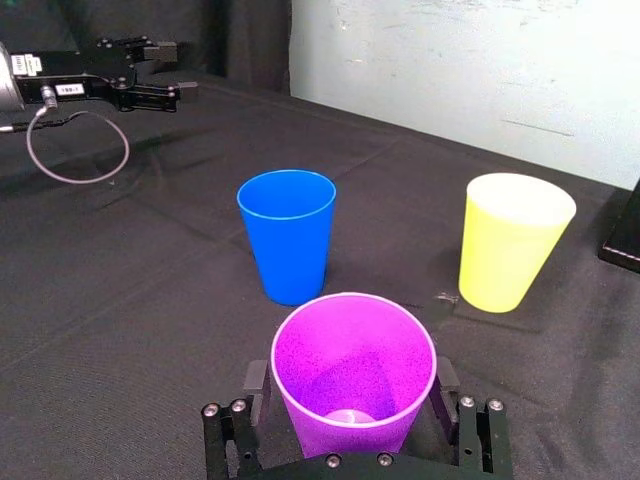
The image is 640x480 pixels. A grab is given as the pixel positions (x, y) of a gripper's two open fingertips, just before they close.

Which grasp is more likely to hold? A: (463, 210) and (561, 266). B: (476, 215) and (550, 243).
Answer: A

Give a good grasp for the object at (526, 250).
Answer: [[444, 218], [577, 254]]

